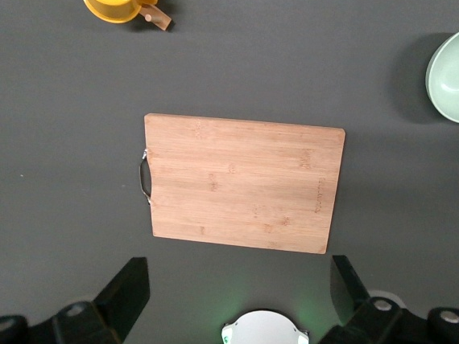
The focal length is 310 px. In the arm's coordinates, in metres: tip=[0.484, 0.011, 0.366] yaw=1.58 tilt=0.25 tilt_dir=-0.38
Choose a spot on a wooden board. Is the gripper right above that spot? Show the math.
Wooden board: pixel (237, 182)
Where the gripper would land: (274, 126)
Gap right in the picture: about -0.066 m
Gap up in the picture: about -0.100 m
Picture right, in the arm's axes = (cos(yaw), sin(yaw)) = (cos(1.58), sin(1.58)) = (-0.009, 1.000)
Picture up, in the arm's axes = (-sin(yaw), cos(yaw)) = (-1.000, -0.009)
Move = gap right * picture right + gap up * picture up = -0.066 * (-0.009, 1.000) + (-0.100) * (-1.000, -0.009) = (0.101, -0.065) m
New position = tip + move = (0.484, 0.011) + (0.101, -0.065) = (0.585, -0.054) m
Length of the move = sqrt(0.101^2 + (-0.065)^2) = 0.120 m
Lined up (within 0.02 m)? 0.120 >= 0.02, so no
